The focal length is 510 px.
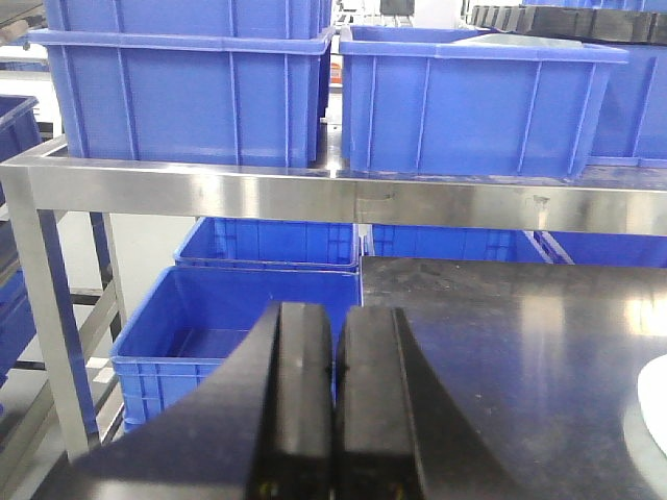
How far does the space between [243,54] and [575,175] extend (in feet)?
1.495

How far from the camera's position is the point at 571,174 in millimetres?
681

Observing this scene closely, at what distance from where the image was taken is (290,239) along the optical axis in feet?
4.754

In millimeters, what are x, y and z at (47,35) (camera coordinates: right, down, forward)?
(-320, -222, 604)

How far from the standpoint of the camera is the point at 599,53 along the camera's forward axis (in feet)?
2.008

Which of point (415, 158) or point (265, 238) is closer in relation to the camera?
point (415, 158)

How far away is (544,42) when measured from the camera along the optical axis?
27.98 inches

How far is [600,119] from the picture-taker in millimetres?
753

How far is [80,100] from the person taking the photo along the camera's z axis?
2.124 ft

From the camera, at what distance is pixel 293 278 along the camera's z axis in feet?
3.707

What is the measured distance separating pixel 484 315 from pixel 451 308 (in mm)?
33

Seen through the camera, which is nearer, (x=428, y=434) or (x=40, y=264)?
(x=428, y=434)

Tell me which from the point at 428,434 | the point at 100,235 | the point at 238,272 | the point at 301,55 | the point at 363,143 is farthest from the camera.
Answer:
the point at 100,235

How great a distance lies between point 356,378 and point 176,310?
1.088m

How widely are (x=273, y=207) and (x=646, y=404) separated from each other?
0.429 metres

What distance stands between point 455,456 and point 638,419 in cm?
43.4

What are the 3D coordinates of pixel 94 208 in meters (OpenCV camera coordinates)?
(-0.285, -0.022, 0.648)

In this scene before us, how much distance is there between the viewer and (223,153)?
67.1cm

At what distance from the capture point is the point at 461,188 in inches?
24.59

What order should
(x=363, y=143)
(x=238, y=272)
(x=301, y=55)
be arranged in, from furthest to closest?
(x=238, y=272), (x=363, y=143), (x=301, y=55)

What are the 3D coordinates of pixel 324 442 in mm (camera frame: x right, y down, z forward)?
(0, 33, 80)

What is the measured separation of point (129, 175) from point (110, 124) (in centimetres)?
7.9

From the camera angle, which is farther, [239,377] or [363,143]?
[363,143]
